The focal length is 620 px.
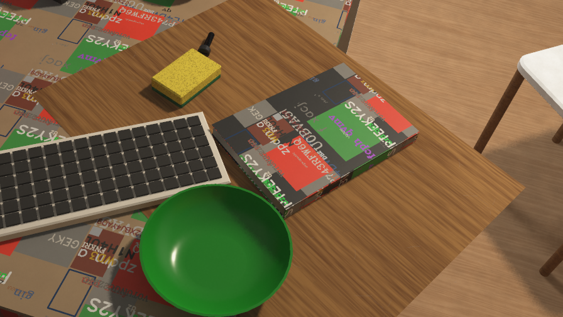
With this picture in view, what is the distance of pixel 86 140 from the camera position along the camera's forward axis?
814 mm

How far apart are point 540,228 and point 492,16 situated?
3.309 ft

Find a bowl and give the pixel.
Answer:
(215, 250)

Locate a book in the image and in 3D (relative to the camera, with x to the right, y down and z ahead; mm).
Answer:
[313, 137], at (44, -29, 857)

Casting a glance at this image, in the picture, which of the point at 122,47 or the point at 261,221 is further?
the point at 122,47

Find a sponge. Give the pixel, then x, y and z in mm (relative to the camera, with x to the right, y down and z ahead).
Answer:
(186,78), at (-138, -116, 897)

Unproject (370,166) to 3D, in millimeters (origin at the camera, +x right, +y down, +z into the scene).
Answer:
(123, 11, 859)

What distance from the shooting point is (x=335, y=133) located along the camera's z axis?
0.867 metres

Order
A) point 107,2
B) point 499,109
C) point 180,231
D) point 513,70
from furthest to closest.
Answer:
point 513,70
point 499,109
point 107,2
point 180,231

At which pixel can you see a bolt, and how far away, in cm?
(207, 44), 96.3 cm

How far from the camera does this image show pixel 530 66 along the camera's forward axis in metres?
1.578

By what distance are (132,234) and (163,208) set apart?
0.054m

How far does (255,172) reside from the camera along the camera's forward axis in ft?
2.651

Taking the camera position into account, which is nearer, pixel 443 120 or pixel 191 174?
pixel 191 174

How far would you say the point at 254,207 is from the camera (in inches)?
30.10

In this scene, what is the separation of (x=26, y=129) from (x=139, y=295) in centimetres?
29.8

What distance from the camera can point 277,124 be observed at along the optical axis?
864 mm

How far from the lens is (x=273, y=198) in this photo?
2.618 ft

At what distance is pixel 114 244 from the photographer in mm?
742

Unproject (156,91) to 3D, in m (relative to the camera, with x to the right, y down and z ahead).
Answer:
(-0.183, -0.097, 0.903)

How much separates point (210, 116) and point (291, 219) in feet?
0.670
